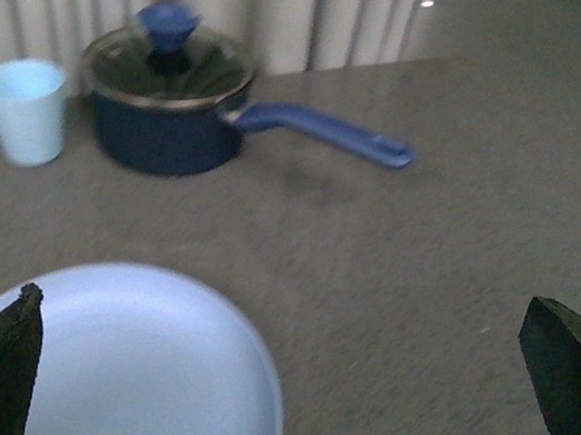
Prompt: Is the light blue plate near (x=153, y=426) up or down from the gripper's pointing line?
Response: Move the gripper down.

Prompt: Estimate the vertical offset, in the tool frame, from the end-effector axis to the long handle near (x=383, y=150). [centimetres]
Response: Go 13.8 centimetres down.

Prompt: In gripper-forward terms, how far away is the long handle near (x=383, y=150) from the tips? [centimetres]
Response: 33.5 centimetres from the fingertips.

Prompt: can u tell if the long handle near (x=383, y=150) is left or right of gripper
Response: The long handle near (x=383, y=150)? right.

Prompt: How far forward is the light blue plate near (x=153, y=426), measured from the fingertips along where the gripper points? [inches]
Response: Roughly 6.3 inches ahead of the tips.

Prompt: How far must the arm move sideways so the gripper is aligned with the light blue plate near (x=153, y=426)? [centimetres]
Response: Maybe 5.6 centimetres to the left.

